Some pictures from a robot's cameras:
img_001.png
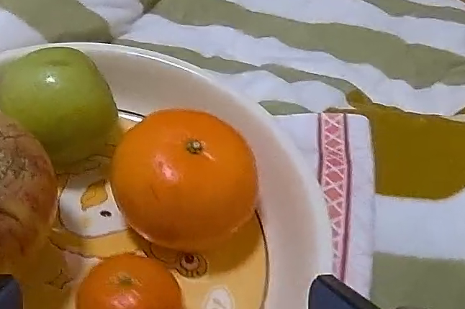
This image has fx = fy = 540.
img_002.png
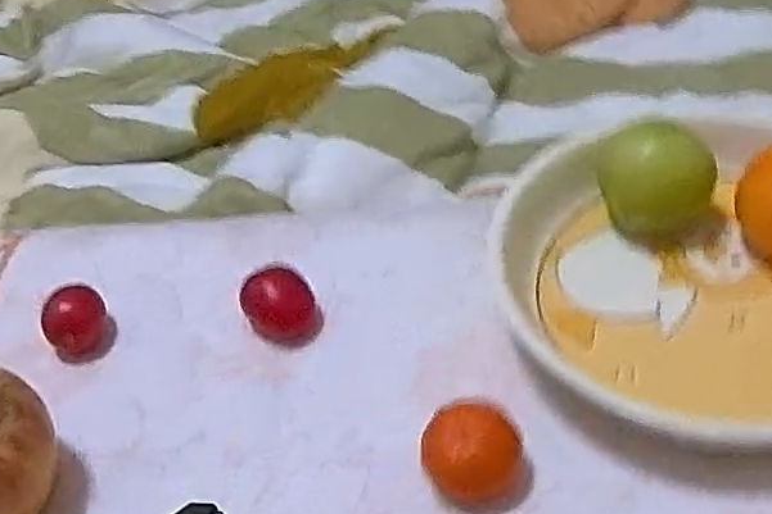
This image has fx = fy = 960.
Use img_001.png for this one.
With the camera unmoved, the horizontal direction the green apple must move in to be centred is right.
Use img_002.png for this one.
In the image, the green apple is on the right.
